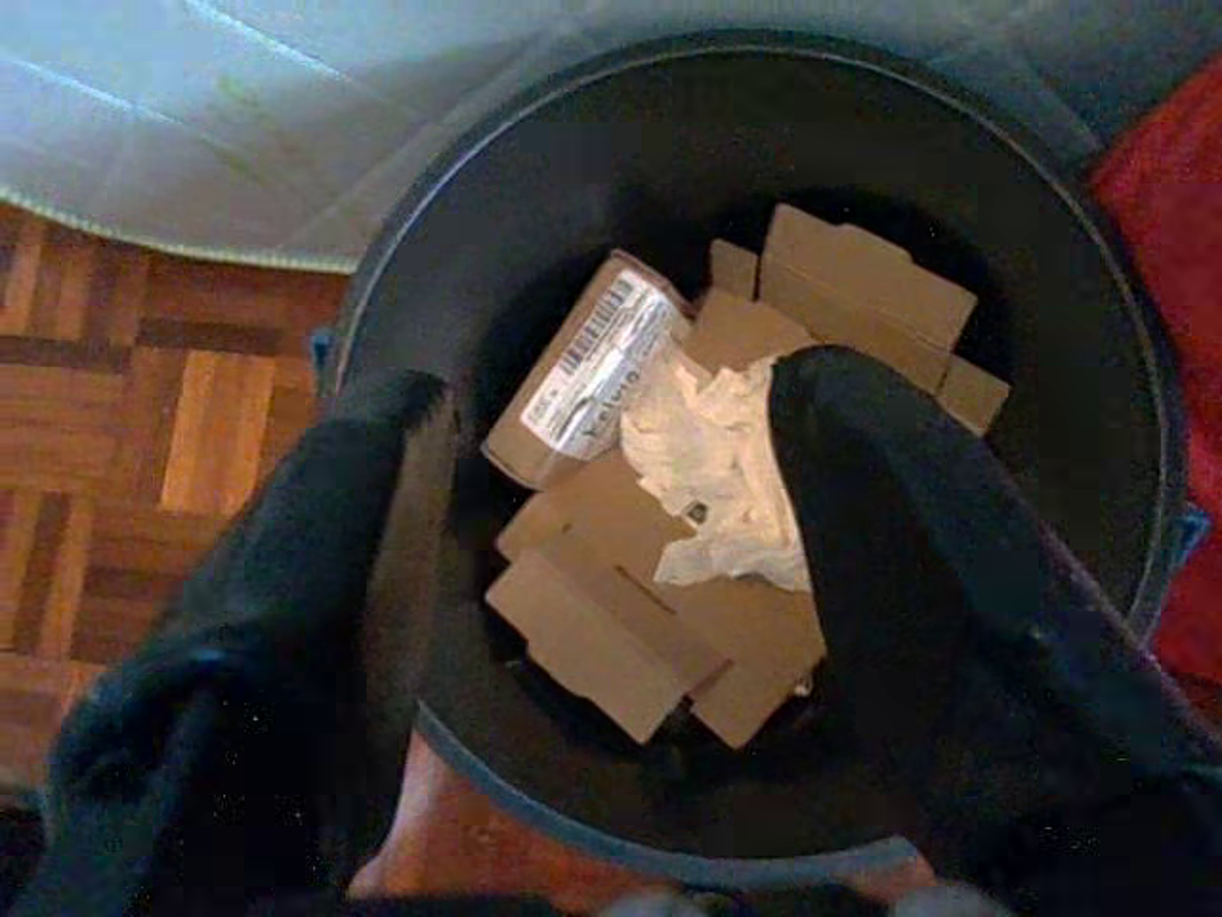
**longest dimension the labelled box
A rough figure will do.**
roughly 12cm

**Does the labelled box fit in 3.6cm of space side to side? Reply YES or NO.**
NO

**Find the depth of the crumpled white paper. A rough figure will do.**
roughly 38cm

